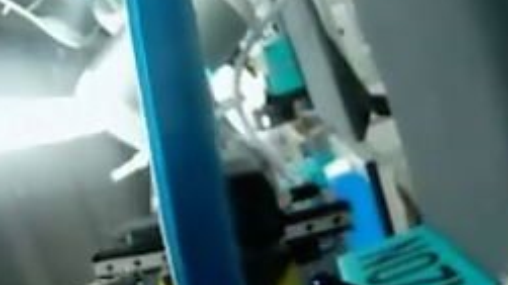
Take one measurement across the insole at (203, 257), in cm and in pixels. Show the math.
Actual size ≈ 1.5 cm
Edges: (169, 264), (239, 250)
Size in the image = √((239 - 169)² + (264 - 250)²) = 71 px
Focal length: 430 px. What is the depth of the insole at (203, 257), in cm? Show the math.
Distance from the camera = focal length · actual size / size in the image = 430 · 1.5 / 71 = 9.1 cm
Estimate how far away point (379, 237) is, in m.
1.36
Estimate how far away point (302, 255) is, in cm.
20.9
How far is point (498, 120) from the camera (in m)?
0.30
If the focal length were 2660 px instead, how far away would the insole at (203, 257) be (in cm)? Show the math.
Distance from the camera = focal length · actual size / size in the image = 2660 · 1.5 / 71 = 56.2 cm
